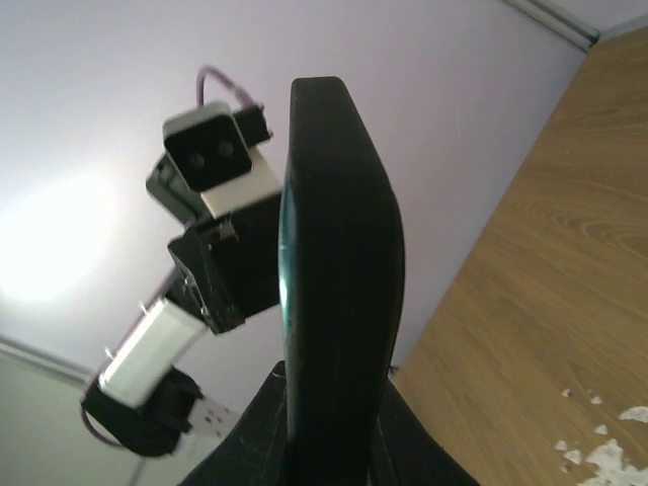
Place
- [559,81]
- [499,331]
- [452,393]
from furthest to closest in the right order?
[559,81] > [452,393] > [499,331]

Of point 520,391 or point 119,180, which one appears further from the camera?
point 119,180

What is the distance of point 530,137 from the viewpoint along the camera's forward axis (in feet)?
2.41

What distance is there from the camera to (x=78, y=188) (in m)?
0.73

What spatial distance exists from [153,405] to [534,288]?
0.51 meters

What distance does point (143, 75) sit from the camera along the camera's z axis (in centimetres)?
68.4

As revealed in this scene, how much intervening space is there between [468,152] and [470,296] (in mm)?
272

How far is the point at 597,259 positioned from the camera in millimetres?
448

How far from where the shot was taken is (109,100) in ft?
2.27

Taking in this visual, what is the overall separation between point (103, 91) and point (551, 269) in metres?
0.77

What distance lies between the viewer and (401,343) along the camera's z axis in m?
0.84

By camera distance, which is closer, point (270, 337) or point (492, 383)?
point (492, 383)

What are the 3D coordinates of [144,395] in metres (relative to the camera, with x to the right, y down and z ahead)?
(-0.206, 0.171, 0.446)

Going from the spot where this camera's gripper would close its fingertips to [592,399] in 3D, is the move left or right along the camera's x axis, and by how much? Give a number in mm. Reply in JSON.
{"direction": "right", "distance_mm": 259}

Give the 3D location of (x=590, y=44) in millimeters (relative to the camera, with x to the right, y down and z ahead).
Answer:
(461, -349, 681)

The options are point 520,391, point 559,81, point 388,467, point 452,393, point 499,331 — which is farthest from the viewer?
point 559,81

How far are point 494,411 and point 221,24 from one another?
2.375 feet

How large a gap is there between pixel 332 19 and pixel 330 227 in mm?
737

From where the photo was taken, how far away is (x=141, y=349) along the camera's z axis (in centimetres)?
41.1

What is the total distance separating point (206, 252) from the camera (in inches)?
8.69

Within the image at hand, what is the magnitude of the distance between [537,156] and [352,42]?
1.215ft

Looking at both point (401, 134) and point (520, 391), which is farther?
point (401, 134)

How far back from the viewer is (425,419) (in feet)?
2.05

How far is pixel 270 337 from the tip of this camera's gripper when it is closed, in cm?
75.1

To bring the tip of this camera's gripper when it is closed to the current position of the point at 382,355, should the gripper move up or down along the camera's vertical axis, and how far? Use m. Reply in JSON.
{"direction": "up", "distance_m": 0.018}

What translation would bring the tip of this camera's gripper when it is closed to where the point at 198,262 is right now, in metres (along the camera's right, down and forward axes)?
(-0.069, -0.023, 0.119)

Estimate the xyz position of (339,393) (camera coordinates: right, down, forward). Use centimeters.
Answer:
(0.2, 2.0, 5.3)
